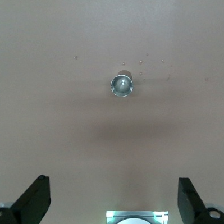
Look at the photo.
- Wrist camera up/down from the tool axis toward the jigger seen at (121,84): up
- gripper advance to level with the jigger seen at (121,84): 39.2 cm
